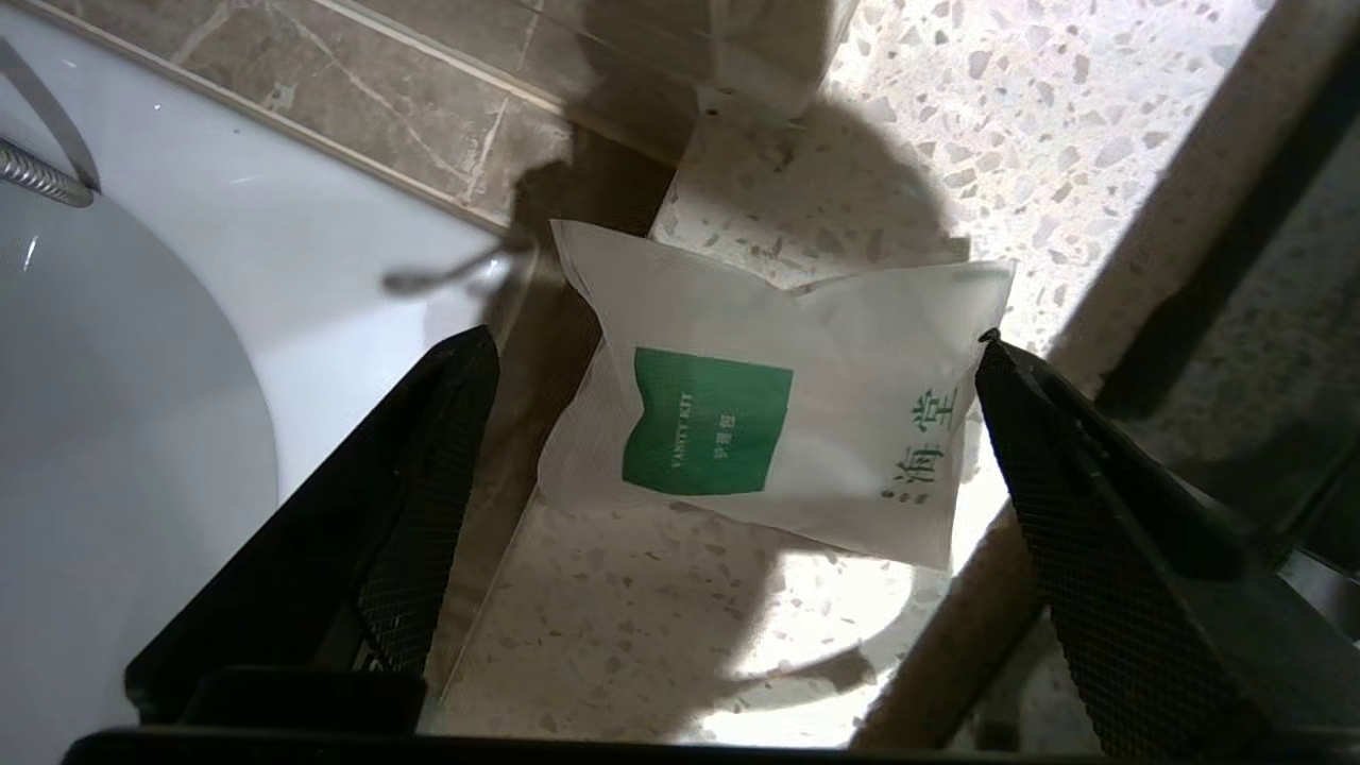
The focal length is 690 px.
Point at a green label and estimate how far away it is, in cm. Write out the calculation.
Location: (673, 465)
Edges: (641, 418), (778, 438)
Span in pixels = sqrt((778 - 641)**2 + (438 - 418)**2) = 138 px
Real span ~ 3.0 cm
Distance from the camera = focal length * real span / span in pixels = 690 * 3.0 / 138 = 15.0 cm
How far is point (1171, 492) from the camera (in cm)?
8.9
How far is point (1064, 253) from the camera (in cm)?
14.3
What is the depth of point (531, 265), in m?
0.402
